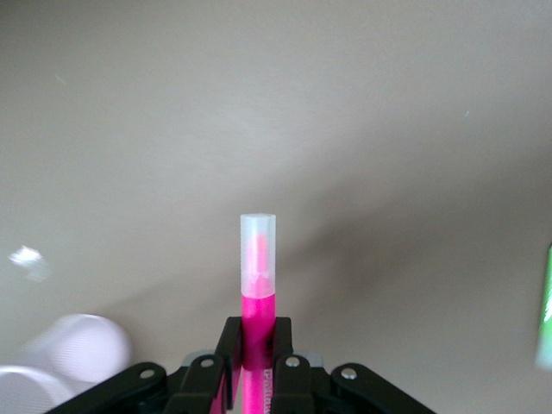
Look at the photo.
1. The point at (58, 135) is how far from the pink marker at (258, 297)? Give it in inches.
11.6 inches
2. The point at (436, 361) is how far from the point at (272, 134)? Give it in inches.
11.5 inches
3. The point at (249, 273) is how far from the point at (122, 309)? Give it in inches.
10.7 inches
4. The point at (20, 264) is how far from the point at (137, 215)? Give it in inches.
5.6 inches
